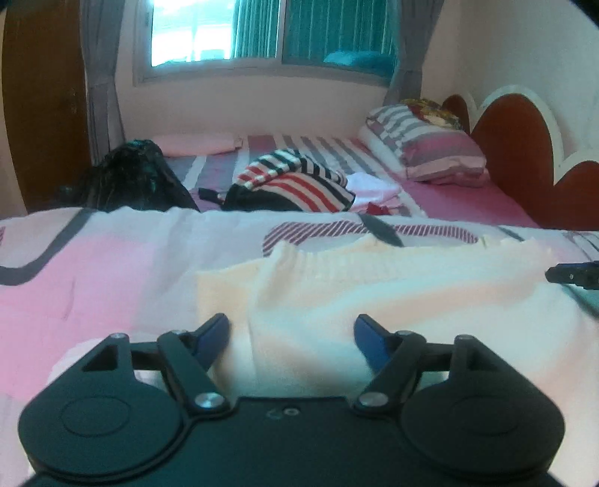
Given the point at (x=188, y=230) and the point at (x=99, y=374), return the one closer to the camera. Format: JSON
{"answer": "point at (x=99, y=374)"}
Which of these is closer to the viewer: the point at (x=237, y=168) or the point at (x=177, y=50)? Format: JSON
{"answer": "point at (x=237, y=168)"}
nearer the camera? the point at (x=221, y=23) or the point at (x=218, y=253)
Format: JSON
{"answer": "point at (x=218, y=253)"}
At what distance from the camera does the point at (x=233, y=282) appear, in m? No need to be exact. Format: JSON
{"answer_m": 0.19}
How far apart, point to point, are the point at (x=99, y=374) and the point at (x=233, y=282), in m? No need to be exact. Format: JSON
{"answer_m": 0.14}
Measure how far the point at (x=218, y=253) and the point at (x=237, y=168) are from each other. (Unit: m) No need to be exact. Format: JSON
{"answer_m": 0.98}
